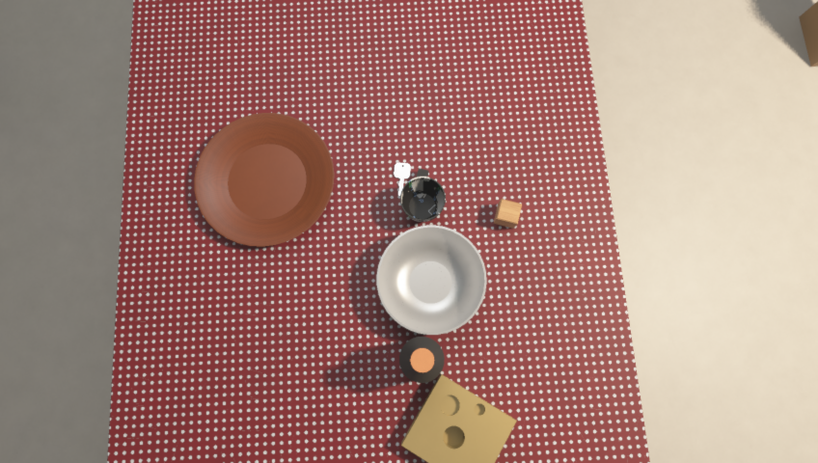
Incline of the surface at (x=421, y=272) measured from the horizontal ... 0 degrees
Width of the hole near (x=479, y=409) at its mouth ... 16 mm
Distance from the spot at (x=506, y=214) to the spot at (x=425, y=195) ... 132 mm
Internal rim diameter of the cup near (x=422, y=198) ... 65 mm
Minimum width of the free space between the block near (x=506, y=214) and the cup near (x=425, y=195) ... 82 mm
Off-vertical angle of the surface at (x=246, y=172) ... 90 degrees
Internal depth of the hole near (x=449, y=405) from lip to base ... 6 mm
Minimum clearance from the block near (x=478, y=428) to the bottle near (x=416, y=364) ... 7 mm
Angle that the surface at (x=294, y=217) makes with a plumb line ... 69 degrees
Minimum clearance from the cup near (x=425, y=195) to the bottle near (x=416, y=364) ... 170 mm
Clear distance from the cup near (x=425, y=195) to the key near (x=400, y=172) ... 14 mm
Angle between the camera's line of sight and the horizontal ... 78 degrees
